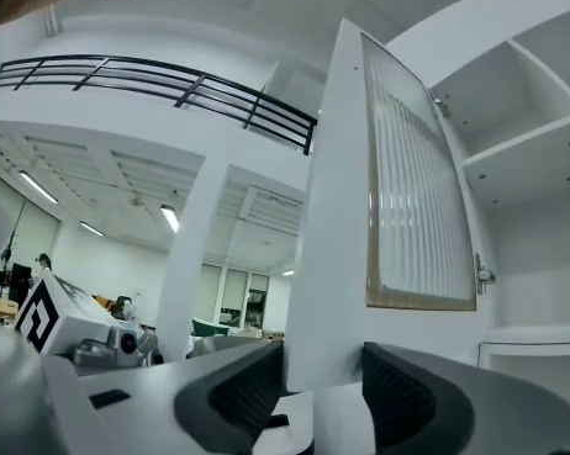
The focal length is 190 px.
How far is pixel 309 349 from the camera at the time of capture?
0.08m

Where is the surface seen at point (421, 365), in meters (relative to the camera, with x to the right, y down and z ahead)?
(0.050, 0.052, 0.047)

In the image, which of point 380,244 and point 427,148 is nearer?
point 380,244

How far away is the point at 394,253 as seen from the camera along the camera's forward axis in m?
0.12

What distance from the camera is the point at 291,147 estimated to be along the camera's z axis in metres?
2.27

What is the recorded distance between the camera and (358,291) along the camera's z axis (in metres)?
0.10

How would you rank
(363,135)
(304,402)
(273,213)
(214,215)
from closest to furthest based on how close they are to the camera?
(363,135)
(304,402)
(214,215)
(273,213)

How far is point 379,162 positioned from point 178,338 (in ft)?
4.91

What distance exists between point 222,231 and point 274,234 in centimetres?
94.5

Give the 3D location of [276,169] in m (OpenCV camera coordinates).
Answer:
(-0.084, -0.548, 1.784)

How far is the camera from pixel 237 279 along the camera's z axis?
228.06 inches

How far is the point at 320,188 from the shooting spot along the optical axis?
0.374 ft

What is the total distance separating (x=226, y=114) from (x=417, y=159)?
2385 millimetres

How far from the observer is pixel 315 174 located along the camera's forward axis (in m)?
0.12

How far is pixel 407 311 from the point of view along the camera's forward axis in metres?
0.11

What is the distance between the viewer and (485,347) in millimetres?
136

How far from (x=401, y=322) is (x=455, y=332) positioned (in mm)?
81

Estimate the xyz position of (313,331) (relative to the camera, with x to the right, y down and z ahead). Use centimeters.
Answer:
(1.4, 5.4, 8.8)

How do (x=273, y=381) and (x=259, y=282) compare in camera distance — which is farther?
(x=259, y=282)

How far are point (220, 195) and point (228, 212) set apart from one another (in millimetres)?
1133

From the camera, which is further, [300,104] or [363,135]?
[300,104]

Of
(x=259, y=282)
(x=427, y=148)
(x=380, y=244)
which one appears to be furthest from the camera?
(x=259, y=282)

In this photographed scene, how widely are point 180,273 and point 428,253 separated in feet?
4.75
